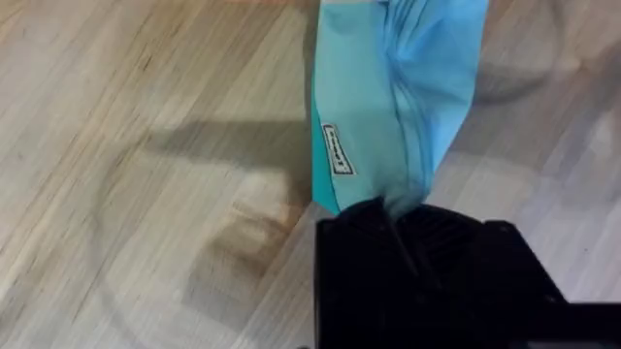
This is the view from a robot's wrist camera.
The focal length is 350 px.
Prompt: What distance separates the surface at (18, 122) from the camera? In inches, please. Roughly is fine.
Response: From the viewpoint of this photo, the surface at (18, 122) is 9 inches away.

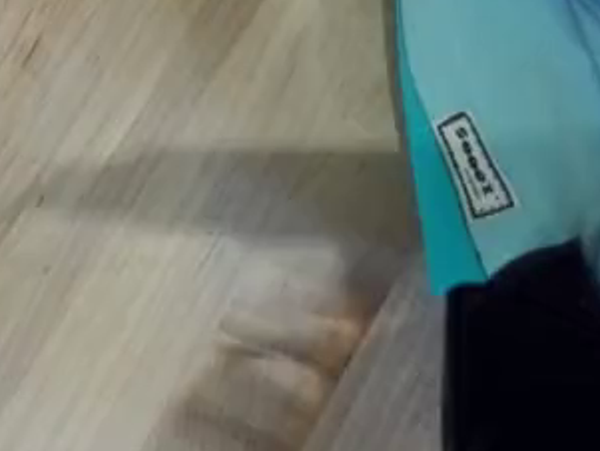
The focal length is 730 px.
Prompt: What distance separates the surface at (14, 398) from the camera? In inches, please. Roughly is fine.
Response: From the viewpoint of this photo, the surface at (14, 398) is 10 inches away.

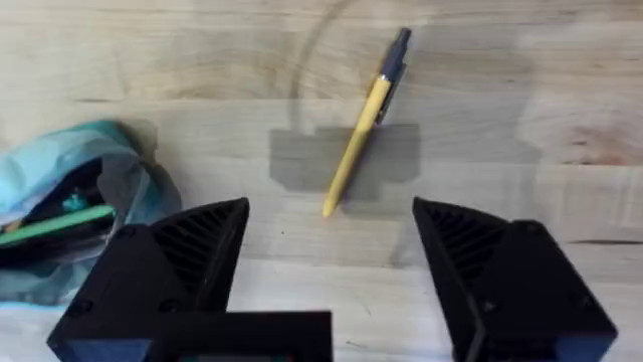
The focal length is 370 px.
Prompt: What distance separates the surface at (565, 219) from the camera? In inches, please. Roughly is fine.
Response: From the viewpoint of this photo, the surface at (565, 219) is 10 inches away.

